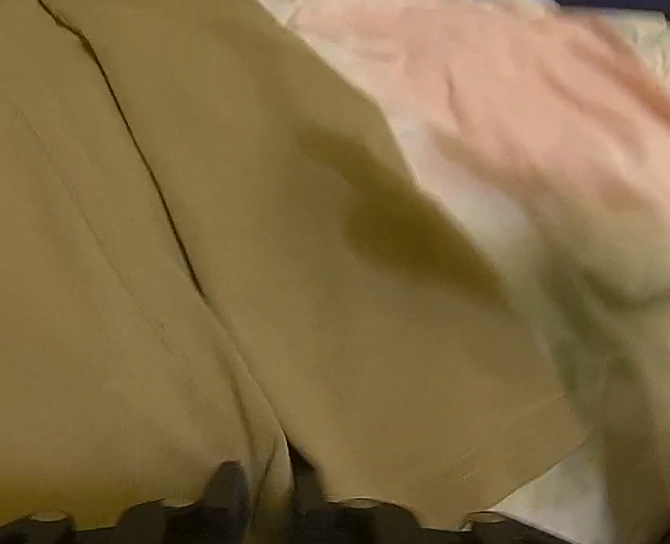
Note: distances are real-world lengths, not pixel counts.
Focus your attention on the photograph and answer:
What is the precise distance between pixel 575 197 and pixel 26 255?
25.1 cm

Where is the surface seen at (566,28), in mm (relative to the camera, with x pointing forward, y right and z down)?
(416, 183, -193)

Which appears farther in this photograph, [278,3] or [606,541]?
[278,3]

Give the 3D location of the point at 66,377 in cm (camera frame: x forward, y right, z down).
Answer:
(15.3, -7.5, 2.9)

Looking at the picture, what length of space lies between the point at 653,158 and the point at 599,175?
0.062 meters

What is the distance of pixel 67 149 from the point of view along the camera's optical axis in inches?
8.49

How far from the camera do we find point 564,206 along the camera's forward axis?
28.3 centimetres

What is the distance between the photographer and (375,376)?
18.6 cm

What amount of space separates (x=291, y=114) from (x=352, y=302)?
9.6 centimetres

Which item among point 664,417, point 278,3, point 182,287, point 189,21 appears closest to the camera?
point 182,287

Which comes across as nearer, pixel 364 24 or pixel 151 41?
pixel 151 41

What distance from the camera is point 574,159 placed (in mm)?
301

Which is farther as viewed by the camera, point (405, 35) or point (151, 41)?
point (405, 35)

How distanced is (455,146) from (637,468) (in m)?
0.177

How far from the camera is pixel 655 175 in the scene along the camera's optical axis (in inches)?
12.39

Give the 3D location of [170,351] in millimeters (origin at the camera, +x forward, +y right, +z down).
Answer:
(167, -48, 23)

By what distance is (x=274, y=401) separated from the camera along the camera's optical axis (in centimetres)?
17.2

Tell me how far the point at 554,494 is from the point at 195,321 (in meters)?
0.156

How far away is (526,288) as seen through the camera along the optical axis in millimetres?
258

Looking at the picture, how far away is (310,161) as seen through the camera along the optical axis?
22.6 cm

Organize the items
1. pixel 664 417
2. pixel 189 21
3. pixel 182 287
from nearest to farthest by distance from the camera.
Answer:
pixel 182 287 → pixel 664 417 → pixel 189 21

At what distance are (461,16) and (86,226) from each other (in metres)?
0.298

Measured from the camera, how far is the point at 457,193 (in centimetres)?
27.7
